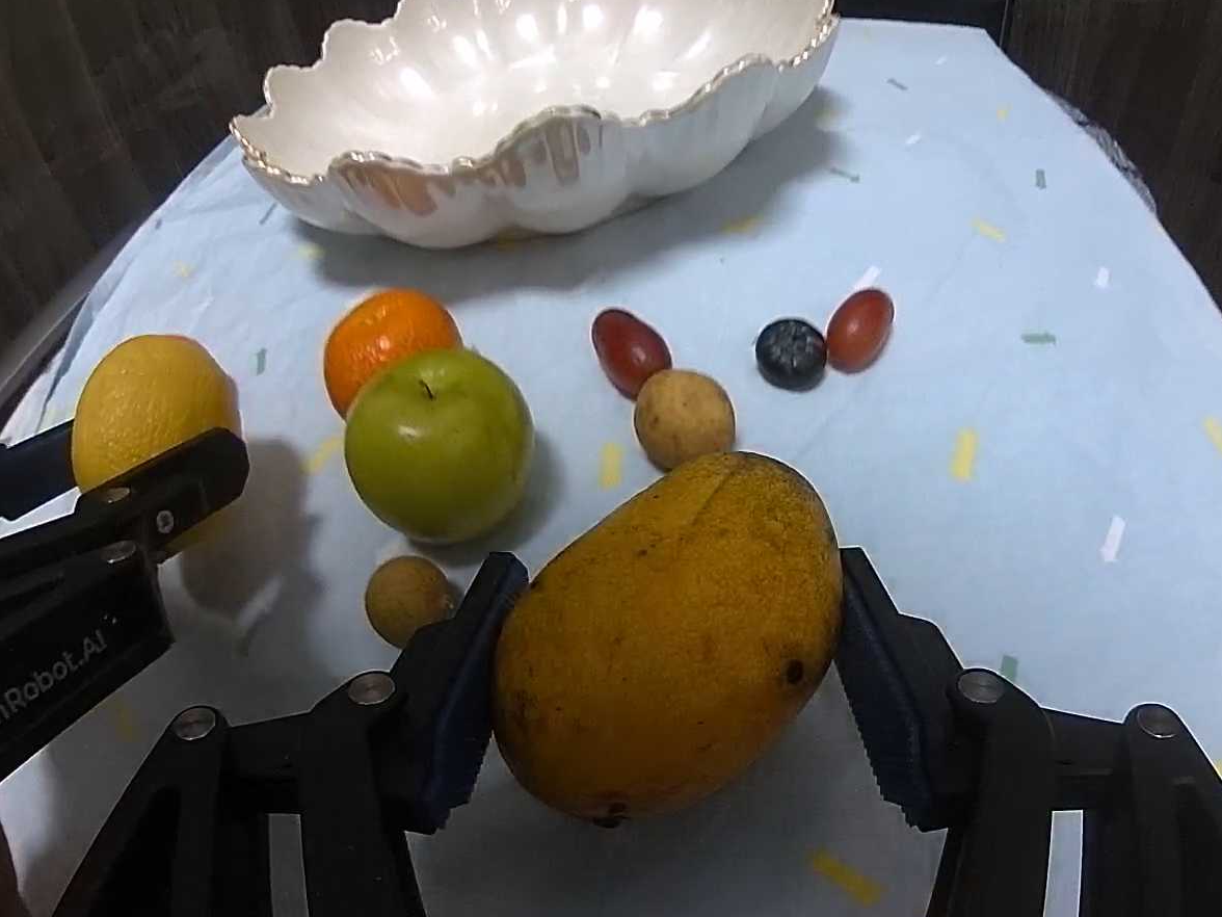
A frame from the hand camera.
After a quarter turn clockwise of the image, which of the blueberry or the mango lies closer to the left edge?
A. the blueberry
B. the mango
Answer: B.
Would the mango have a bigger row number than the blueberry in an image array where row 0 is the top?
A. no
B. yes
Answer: B.
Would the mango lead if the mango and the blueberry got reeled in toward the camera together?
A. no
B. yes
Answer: B.
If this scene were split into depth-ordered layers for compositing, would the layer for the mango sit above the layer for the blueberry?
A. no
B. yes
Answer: B.
